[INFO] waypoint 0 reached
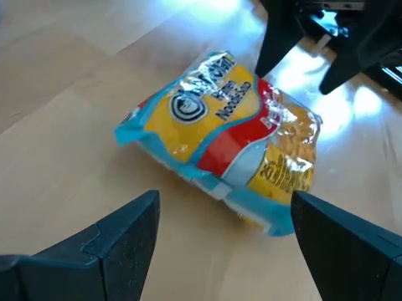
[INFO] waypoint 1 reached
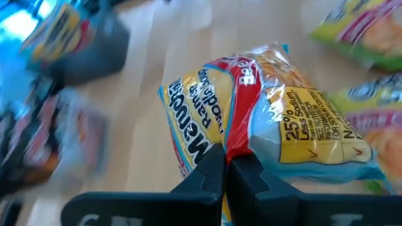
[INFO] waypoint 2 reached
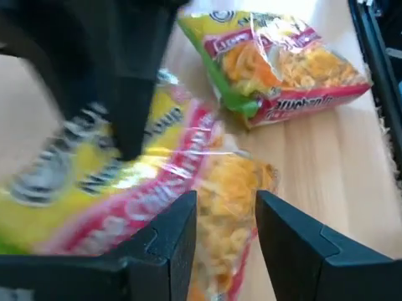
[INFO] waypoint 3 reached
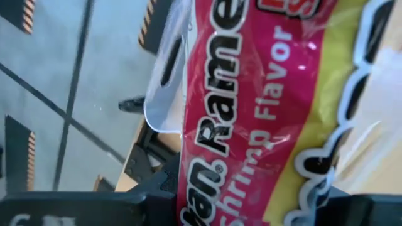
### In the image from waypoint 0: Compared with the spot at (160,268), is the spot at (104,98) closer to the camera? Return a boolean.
false

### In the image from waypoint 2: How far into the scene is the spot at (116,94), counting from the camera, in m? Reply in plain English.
The z-distance from the camera to the spot at (116,94) is 0.11 m.

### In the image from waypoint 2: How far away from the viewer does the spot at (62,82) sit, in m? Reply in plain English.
The spot at (62,82) is at a depth of 0.12 m.

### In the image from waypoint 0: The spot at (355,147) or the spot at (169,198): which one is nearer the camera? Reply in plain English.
Of the spot at (355,147) and the spot at (169,198), the shallower in depth is the spot at (169,198).

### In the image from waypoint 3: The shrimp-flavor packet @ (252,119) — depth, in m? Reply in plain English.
The range from the camera to the shrimp-flavor packet @ (252,119) is 0.06 m.

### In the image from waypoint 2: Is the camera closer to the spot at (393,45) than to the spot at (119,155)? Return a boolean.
false

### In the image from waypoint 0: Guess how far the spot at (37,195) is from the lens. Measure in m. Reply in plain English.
Seen from the camera, the spot at (37,195) lies at a depth of 0.13 m.

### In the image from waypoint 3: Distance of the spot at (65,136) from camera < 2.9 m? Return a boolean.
true

